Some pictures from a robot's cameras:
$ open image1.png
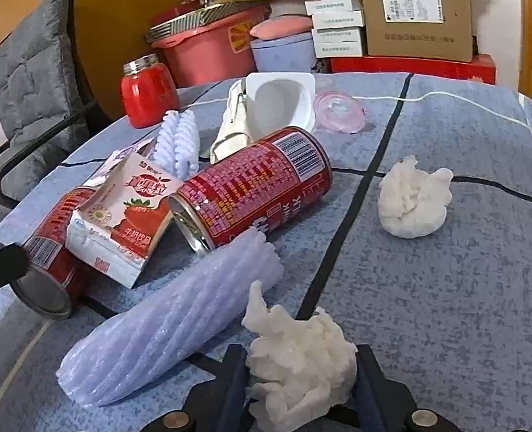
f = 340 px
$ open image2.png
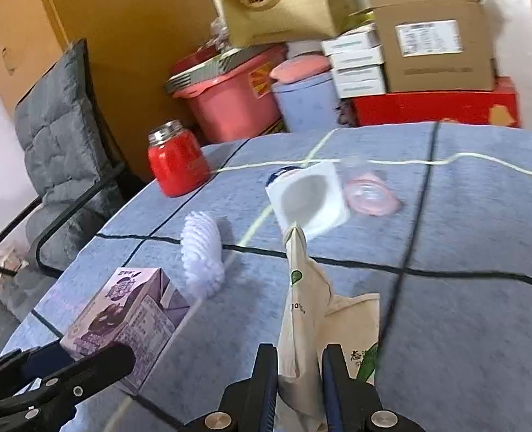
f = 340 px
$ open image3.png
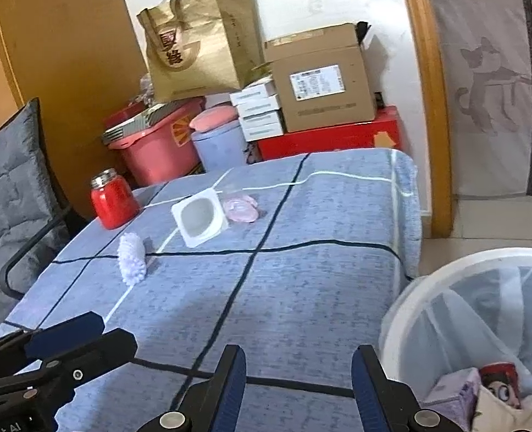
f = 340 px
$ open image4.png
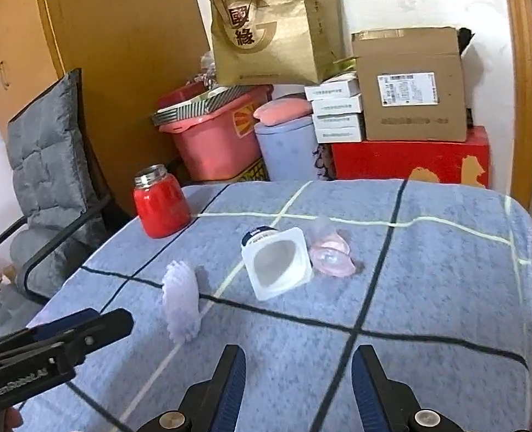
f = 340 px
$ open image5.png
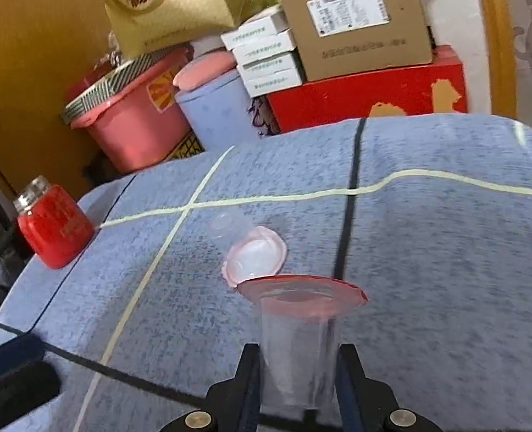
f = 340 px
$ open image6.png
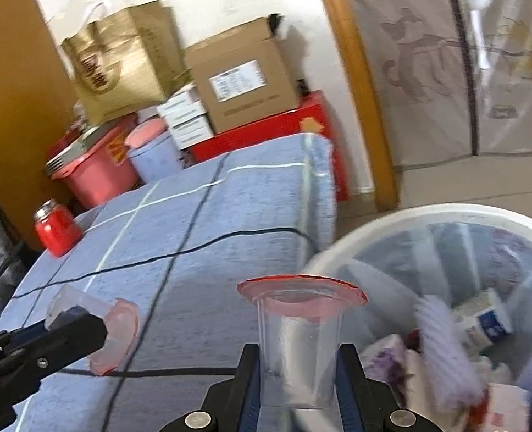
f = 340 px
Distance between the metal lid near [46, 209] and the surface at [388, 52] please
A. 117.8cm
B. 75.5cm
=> A
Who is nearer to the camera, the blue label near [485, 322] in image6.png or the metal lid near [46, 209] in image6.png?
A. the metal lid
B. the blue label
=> B
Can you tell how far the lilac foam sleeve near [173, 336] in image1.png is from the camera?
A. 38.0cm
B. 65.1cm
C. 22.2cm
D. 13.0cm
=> D
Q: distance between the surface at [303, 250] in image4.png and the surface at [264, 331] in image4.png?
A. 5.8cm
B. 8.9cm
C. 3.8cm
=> B
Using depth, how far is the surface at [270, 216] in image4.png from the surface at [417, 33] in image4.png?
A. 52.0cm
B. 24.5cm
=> A
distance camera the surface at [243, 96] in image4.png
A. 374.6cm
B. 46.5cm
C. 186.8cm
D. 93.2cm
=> D
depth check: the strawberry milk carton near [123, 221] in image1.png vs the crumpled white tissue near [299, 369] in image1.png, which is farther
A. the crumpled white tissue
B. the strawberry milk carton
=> B
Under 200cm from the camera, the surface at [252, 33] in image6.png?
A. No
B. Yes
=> B
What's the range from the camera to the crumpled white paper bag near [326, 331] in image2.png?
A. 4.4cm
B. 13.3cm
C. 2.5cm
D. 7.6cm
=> B
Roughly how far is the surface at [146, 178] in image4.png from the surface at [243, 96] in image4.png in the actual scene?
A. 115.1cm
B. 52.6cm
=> B
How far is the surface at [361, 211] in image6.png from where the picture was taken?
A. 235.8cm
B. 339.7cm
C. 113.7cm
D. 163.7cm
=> C
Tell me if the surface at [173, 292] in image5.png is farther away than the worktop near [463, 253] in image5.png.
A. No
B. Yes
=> B
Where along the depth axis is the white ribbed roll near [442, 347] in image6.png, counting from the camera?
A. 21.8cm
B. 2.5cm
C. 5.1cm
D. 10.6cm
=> A
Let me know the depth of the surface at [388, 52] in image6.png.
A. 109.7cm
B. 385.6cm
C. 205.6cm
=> A
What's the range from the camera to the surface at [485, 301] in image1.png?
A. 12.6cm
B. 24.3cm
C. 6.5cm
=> A
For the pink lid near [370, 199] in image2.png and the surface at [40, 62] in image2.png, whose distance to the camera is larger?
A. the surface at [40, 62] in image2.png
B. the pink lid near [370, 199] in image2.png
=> A
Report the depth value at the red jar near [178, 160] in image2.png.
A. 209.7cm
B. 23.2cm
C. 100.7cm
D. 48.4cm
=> D
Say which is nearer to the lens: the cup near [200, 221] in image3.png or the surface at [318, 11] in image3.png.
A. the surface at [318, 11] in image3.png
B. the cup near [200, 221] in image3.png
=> B
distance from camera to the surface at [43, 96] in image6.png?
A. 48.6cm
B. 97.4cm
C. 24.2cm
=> B
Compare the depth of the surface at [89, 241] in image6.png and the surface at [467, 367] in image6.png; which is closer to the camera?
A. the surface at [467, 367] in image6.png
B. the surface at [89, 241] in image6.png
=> A
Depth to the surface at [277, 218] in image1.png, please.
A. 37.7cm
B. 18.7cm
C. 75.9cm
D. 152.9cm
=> B
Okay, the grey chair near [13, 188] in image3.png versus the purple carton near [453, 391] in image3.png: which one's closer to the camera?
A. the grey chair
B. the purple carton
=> B
